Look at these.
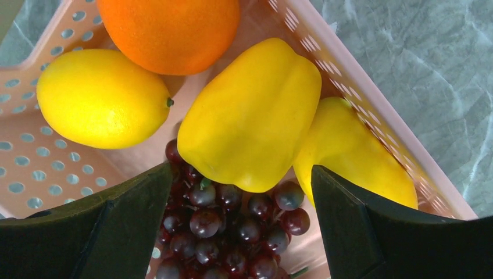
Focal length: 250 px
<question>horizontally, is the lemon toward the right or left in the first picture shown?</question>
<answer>Left.</answer>
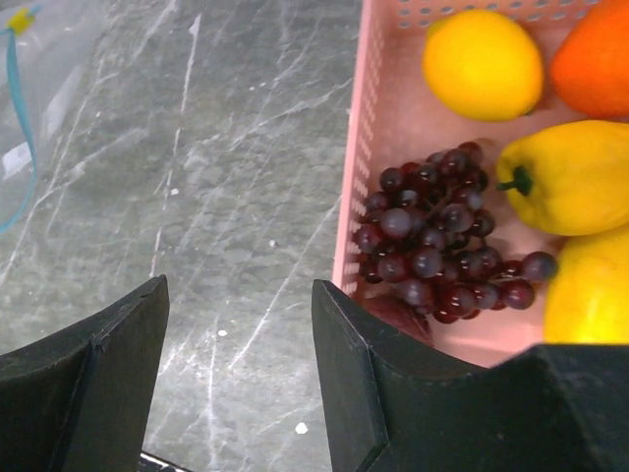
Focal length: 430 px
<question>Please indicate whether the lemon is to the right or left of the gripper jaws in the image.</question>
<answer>Right.</answer>
